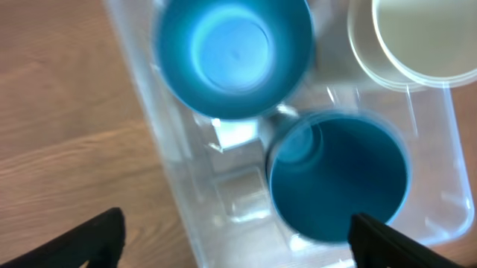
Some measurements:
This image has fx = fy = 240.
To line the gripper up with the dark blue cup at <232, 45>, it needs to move 9mm left.
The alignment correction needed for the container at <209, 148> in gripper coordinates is 45mm left and 106mm down.
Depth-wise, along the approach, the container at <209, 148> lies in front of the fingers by 246mm.
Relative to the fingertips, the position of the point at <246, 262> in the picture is lower.
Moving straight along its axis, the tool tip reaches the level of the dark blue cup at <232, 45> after 262mm.
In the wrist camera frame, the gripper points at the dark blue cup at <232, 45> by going up.
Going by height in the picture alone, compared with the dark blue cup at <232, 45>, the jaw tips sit lower.
